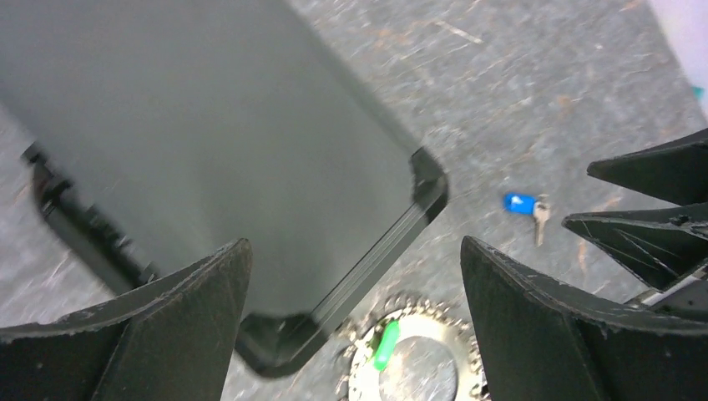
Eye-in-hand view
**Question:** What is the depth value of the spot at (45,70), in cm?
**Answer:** 22cm

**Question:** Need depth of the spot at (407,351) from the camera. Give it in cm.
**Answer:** 36cm

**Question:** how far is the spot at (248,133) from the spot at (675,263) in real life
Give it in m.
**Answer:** 0.31m

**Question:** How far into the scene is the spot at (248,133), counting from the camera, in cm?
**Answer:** 25cm

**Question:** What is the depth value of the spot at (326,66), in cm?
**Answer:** 29cm

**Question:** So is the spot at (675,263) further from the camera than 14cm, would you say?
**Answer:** yes

